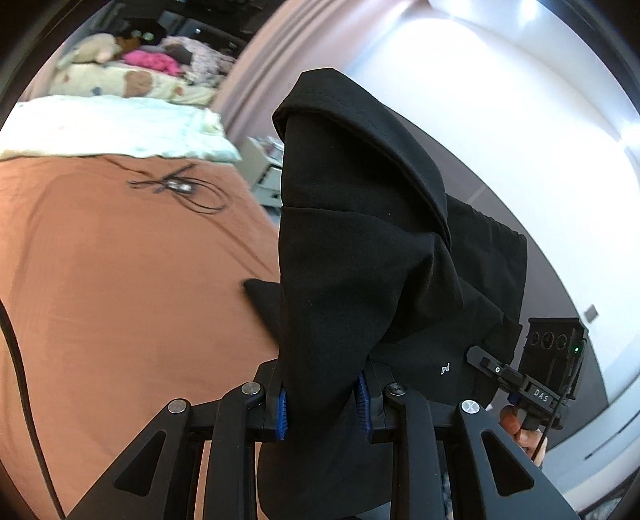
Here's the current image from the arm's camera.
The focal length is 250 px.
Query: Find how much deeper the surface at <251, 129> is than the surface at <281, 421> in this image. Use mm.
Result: 1301
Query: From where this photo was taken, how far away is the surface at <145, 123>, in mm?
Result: 672
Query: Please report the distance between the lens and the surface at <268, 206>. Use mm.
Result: 1665
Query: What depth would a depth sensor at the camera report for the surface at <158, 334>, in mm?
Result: 370
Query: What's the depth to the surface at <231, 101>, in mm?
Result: 1119
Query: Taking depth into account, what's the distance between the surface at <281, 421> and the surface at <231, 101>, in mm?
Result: 1586
